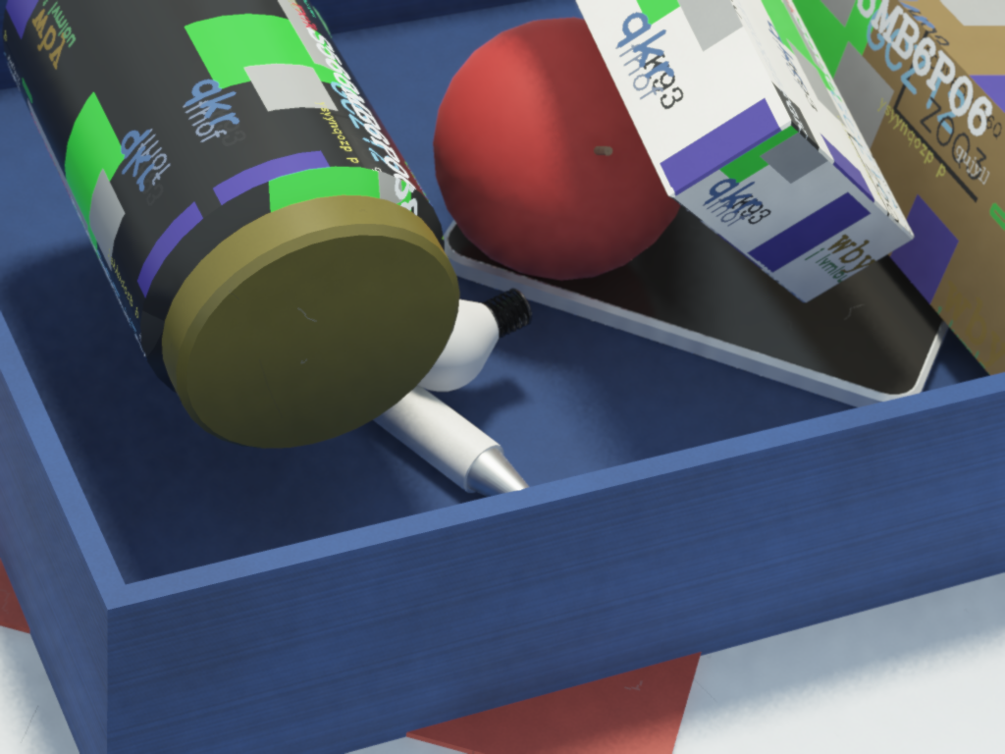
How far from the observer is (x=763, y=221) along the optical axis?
0.725 m

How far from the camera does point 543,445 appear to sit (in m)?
0.767

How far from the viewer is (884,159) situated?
2.699 ft

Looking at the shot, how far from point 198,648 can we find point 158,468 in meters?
0.125

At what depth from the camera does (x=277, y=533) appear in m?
0.730

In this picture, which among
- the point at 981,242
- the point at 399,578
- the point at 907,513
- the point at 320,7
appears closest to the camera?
the point at 399,578

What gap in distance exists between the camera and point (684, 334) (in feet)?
2.622

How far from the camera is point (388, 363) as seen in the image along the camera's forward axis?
692mm

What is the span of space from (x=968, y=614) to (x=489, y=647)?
147 millimetres

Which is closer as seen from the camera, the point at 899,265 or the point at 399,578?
the point at 399,578

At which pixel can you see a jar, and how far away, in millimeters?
[240, 207], 656 millimeters

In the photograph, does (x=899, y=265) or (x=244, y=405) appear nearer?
(x=244, y=405)

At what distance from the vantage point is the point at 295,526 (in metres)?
0.733

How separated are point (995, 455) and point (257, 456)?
0.671ft

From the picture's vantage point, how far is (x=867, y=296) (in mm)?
820

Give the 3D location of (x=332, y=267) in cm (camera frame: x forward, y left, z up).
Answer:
(65.8, 4.2, 2.7)

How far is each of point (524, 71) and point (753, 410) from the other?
0.397ft

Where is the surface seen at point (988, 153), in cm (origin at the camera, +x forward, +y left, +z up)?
(77.9, -14.2, 6.5)
